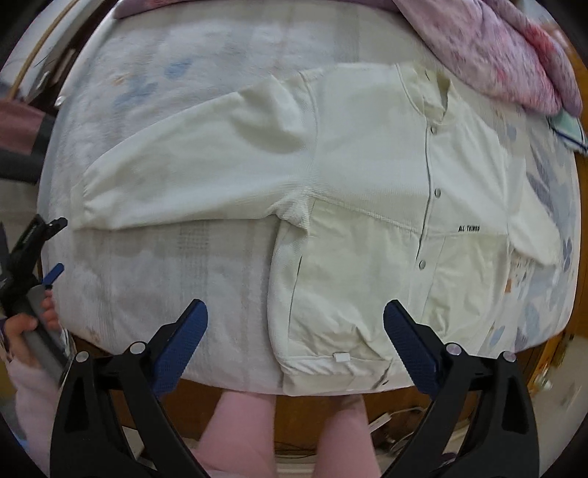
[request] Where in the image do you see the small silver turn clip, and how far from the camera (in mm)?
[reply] small silver turn clip not visible
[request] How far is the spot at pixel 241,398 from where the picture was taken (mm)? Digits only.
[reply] 351
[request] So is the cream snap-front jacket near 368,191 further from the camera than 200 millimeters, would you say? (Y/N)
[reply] Y
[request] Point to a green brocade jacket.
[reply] green brocade jacket not found
